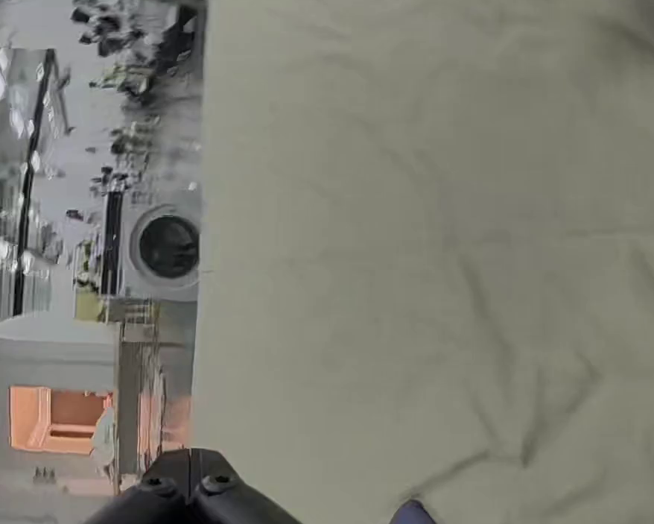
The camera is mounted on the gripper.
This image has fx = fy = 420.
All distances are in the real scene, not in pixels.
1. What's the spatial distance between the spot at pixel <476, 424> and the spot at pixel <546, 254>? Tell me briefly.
They're about 12.8 cm apart.
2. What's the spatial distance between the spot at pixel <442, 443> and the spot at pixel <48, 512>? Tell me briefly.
They're about 724.3 cm apart.
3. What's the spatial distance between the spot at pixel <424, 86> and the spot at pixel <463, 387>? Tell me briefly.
They're about 25.7 cm apart.
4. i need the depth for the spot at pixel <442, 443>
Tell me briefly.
About 32.0 cm from the camera.
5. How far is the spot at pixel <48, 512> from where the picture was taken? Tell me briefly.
The spot at pixel <48, 512> sits about 479.7 cm away.
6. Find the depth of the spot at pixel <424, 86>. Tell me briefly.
Roughly 37.1 cm.
